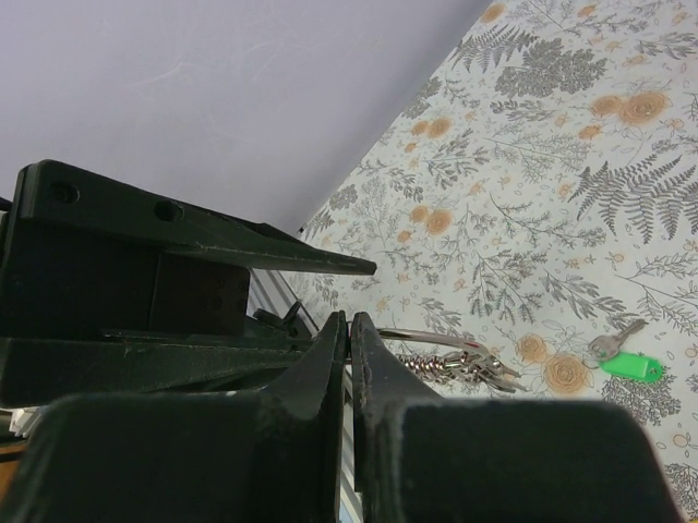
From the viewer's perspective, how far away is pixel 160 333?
15.3 centimetres

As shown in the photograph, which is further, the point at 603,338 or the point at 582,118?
the point at 582,118

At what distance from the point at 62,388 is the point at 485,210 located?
19.67 inches

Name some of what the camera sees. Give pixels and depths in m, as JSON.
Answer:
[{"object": "green-tagged key", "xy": [632, 367], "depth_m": 0.367}]

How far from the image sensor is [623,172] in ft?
1.49

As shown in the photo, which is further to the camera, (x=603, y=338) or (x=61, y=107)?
(x=61, y=107)

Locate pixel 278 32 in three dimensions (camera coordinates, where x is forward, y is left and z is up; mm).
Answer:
(666, 117, 369)

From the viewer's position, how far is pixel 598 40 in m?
0.55

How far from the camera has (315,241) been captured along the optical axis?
74.9 cm

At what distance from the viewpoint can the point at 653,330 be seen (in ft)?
1.22

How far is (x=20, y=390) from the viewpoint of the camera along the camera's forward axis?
0.13 metres

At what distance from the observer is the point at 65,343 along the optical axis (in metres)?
0.14

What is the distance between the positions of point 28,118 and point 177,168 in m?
0.20

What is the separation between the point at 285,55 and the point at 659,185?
55.8cm

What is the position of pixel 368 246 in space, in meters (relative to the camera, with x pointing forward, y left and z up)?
(0.657, -0.023, 0.030)

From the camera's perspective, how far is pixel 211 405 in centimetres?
3.4

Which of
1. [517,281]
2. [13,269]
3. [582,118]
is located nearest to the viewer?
[13,269]

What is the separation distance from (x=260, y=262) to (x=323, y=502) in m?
0.12
